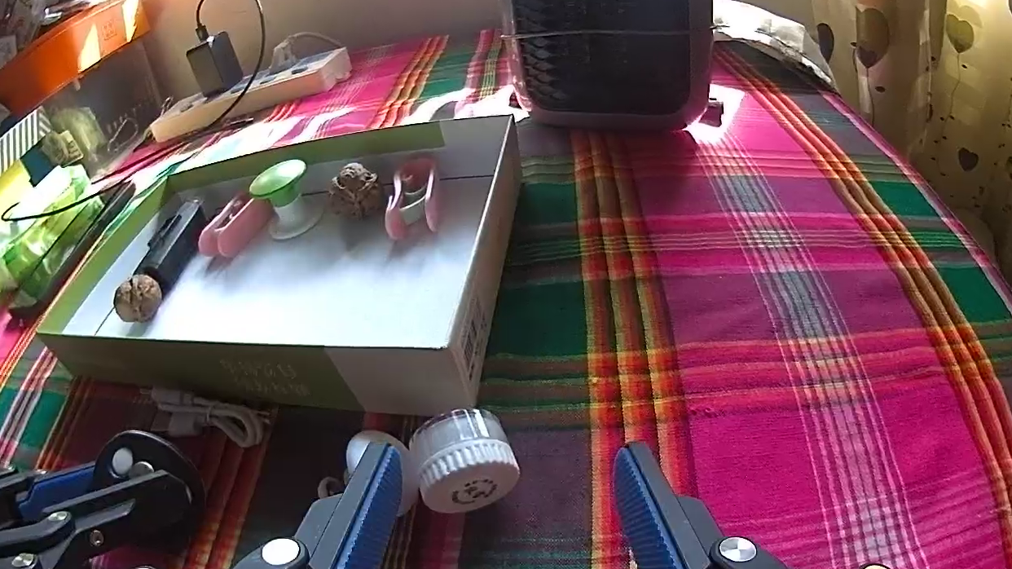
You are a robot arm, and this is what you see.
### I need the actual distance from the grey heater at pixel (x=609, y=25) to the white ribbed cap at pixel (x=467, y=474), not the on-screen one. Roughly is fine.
Approximately 22 centimetres.

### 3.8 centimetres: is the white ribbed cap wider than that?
No.

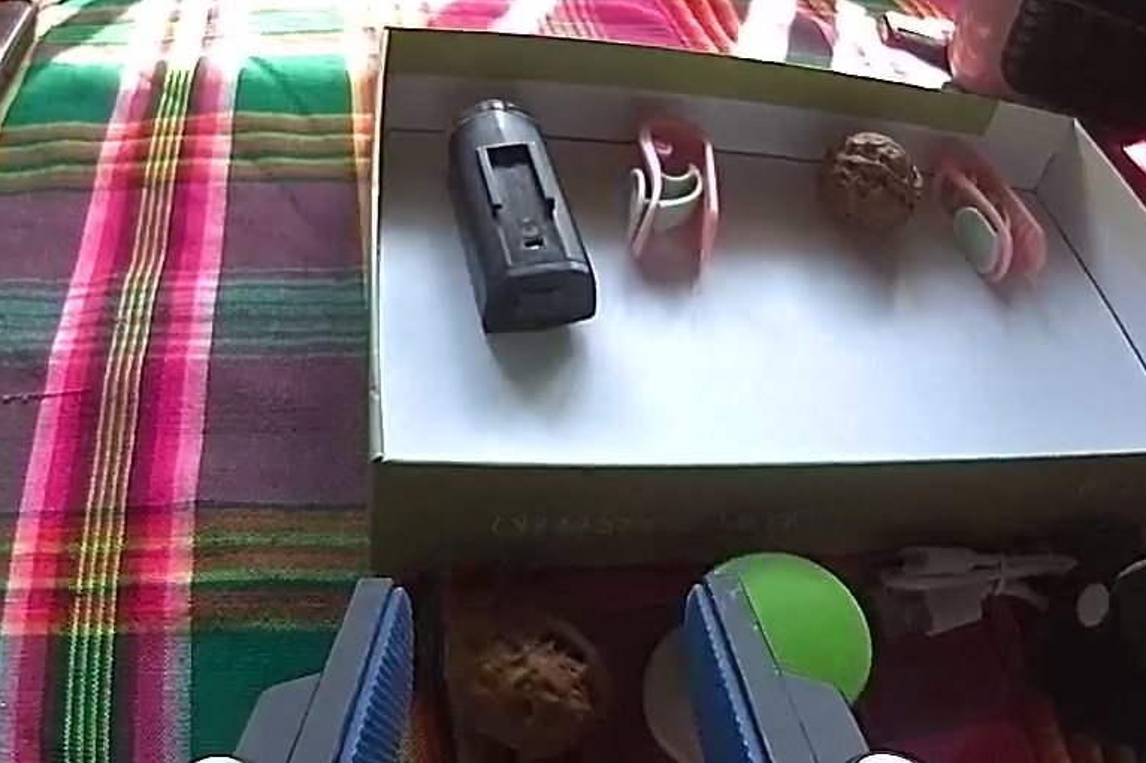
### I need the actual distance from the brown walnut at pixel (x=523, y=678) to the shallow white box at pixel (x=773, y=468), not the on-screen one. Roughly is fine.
Approximately 6 centimetres.

